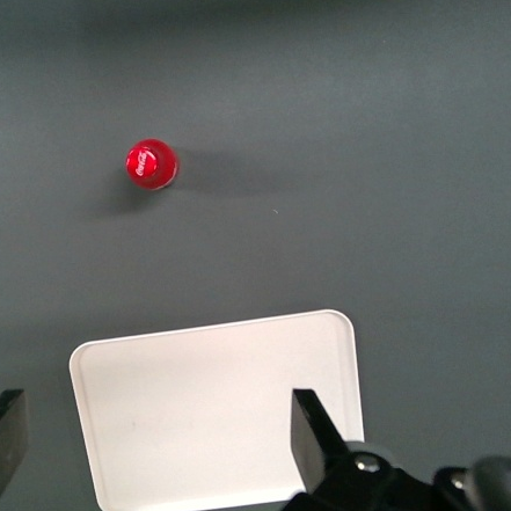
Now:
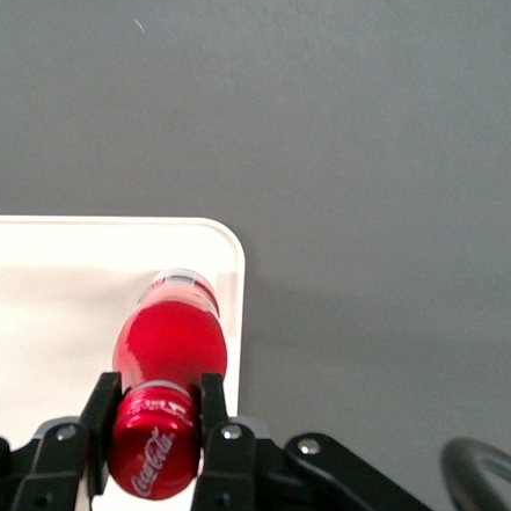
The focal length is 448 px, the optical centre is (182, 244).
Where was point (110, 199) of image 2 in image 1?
[270, 307]
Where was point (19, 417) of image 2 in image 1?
[228, 444]
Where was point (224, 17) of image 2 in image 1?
[321, 201]
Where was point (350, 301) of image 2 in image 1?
[420, 344]
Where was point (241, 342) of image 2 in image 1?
[357, 378]
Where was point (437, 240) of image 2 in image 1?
[466, 299]
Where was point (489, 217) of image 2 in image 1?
[496, 281]
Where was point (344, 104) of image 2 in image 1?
[396, 234]
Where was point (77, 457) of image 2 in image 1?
on the gripper
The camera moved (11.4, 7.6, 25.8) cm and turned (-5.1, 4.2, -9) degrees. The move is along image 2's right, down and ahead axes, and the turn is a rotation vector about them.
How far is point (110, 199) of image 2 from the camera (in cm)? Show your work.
Same point in image 1: (270, 307)
Lens distortion: small
With the camera's turn undone = (270, 307) rotated by (5.1, -4.2, 9) degrees = (228, 277)
Parallax in x = 228 - 110 = 118 px
Pixels from centre = 228 - 182 = 46 px
Depth = (focal length × move right - pixels from centre × move ahead) / parallax = (448 × 11.4 - 46 × 25.8) / 118 = (5107.2 - 1186.8) / 118 = 3920.4 / 118 = 33.2 cm
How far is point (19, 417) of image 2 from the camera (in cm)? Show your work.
Same point in image 1: (228, 444)
Lens distortion: small
With the camera's turn undone = (228, 444) rotated by (5.1, -4.2, 9) degrees = (167, 400)
Parallax in x = 167 - 19 = 148 px
Pixels from centre = 167 - 182 = -15 px
Depth = (focal length × move right - pixels from centre × move ahead) / parallax = (448 × 11.4 - (-15) × 25.8) / 148 = (5107.2 - (-387)) / 148 = 5494.2 / 148 = 37.1 cm
